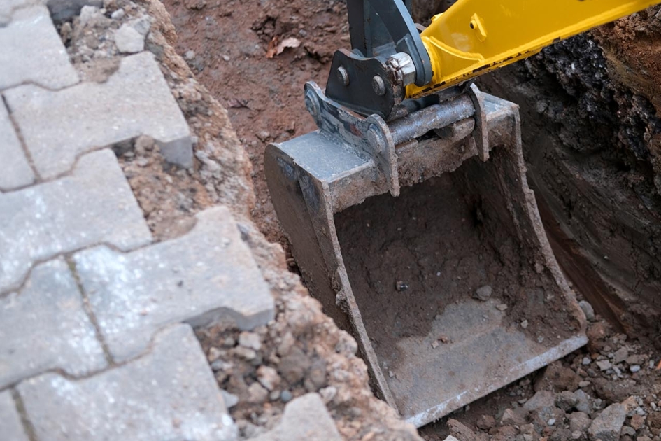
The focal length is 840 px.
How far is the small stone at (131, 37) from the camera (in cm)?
249.6
